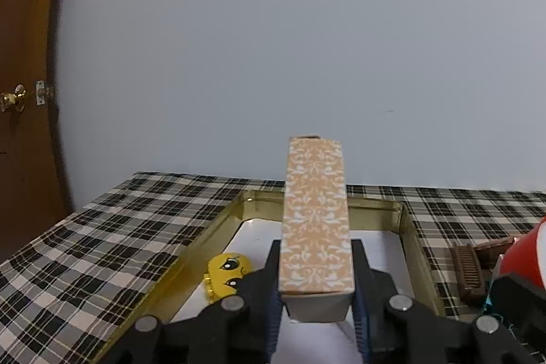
the long orange patterned box at (315, 226) grip opening: 2.4 centimeters
farthest of the gold tray at (412, 238) and the yellow face block at (227, 273): The gold tray
the long orange patterned box at (315, 226) → the brown comb at (469, 271) length: 22.3 centimeters
proximity winner the long orange patterned box at (315, 226) vs the brown comb at (469, 271): The long orange patterned box
